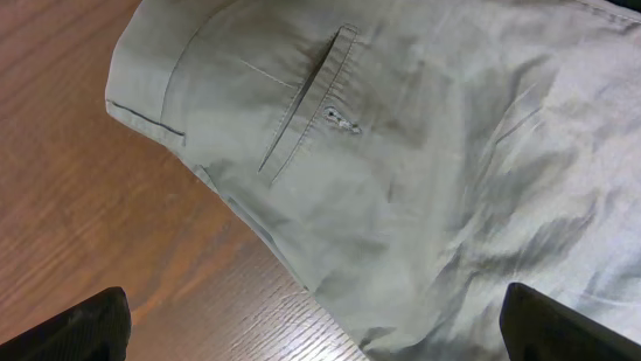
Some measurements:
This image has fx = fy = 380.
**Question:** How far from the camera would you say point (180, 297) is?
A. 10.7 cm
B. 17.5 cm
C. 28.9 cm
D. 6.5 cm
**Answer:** C

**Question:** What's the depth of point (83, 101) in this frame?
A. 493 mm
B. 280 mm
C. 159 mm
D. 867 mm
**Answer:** B

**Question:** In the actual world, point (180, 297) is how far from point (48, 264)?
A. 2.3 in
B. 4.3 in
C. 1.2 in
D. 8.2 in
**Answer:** B

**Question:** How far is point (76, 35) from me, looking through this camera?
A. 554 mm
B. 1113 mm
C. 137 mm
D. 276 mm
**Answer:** D

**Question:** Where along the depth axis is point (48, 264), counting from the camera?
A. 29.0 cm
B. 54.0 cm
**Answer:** A

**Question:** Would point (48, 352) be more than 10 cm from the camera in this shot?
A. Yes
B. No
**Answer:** B

